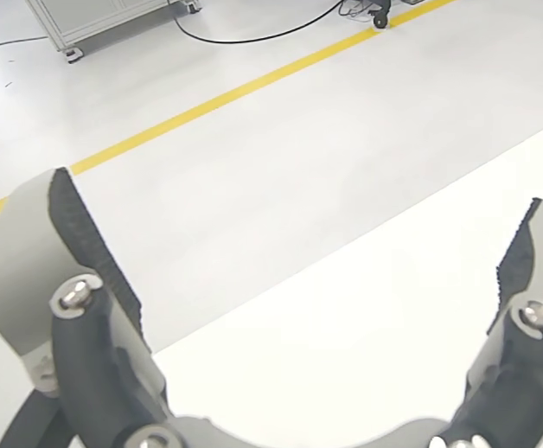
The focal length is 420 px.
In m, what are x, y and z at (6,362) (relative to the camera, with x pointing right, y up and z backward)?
(-0.708, -0.370, -1.184)

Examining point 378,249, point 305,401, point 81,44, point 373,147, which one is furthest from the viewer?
point 81,44

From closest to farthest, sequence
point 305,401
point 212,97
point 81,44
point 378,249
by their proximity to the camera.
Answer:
point 305,401 < point 378,249 < point 212,97 < point 81,44

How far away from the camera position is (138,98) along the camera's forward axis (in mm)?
2050

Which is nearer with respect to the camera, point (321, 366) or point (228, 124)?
point (321, 366)

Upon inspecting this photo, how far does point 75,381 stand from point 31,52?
11.528 ft

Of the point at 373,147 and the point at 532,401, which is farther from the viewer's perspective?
the point at 373,147

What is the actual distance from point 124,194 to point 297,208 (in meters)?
0.671

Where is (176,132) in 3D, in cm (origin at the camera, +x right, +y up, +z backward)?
(-39.7, 38.4, -175.5)

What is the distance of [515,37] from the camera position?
1631mm

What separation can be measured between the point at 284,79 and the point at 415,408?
175.1 centimetres

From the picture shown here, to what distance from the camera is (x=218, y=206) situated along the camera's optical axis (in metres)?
1.395

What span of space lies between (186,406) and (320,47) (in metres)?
1.958

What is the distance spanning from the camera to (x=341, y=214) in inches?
48.58

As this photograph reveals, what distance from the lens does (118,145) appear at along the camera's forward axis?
1.794 metres

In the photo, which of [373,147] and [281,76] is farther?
[281,76]

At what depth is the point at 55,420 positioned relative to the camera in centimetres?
8.5

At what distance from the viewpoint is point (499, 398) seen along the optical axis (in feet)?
0.233

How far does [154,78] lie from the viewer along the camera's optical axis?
7.139 feet

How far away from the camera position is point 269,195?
136.9cm

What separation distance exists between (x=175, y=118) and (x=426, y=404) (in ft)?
5.710

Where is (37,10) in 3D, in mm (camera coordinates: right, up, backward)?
(-1376, 1244, -2393)

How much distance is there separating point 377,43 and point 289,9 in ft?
2.573
